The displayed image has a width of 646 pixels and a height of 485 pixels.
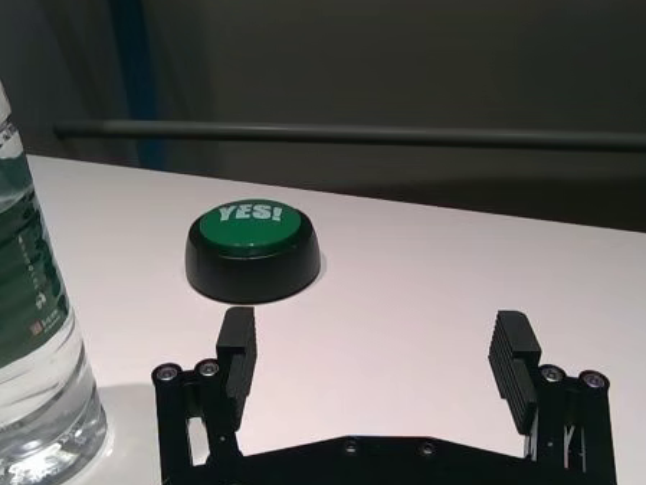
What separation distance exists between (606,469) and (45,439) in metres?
0.207

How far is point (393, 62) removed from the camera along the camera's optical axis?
86.6 cm

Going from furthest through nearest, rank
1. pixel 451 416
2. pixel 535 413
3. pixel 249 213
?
1. pixel 249 213
2. pixel 451 416
3. pixel 535 413

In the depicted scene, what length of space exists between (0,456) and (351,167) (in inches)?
31.60

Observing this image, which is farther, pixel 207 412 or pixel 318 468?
pixel 207 412

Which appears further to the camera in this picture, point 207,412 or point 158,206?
point 158,206

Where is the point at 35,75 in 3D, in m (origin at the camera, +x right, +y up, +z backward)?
(-0.374, 0.217, -0.746)

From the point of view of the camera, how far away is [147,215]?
45.2 cm

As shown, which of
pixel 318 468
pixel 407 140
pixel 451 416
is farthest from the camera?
pixel 407 140

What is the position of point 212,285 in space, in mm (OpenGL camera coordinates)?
(-67, -26, -347)

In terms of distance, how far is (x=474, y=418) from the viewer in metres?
0.261

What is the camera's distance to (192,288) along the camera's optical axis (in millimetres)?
362

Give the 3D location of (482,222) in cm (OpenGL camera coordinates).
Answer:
(12.2, 1.5, -43.2)

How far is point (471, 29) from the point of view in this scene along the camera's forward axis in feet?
2.691

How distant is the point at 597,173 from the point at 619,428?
727 mm

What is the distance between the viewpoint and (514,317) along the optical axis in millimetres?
168

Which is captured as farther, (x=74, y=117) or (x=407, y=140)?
(x=74, y=117)

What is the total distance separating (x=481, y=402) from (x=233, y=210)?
190 millimetres

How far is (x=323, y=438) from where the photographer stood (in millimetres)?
253

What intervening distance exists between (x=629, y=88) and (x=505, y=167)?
0.682 ft

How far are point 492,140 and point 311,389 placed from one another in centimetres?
50.8

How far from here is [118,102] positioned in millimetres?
971

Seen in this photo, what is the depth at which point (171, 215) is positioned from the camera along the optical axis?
451 millimetres
